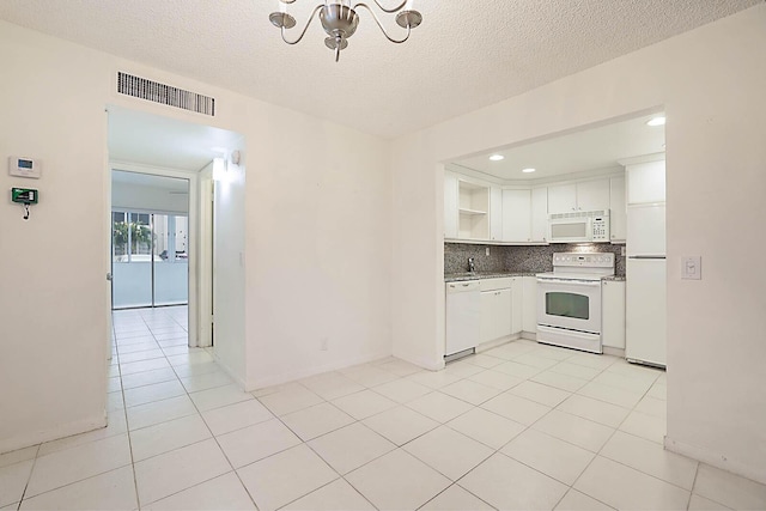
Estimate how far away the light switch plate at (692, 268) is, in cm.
202.1
